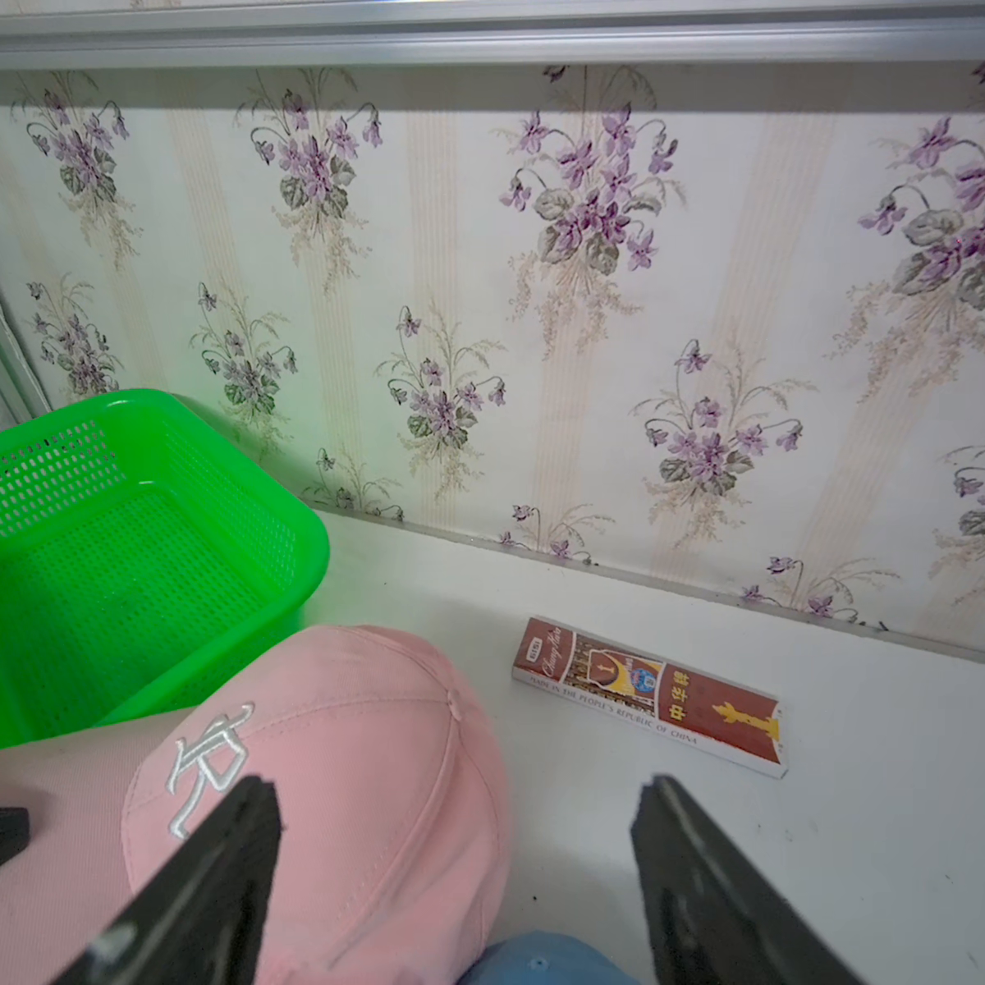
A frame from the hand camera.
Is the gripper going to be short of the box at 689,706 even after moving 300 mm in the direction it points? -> Nope.
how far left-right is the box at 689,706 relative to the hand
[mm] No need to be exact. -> Just about 173 mm to the right.
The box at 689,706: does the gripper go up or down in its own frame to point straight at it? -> Go down.
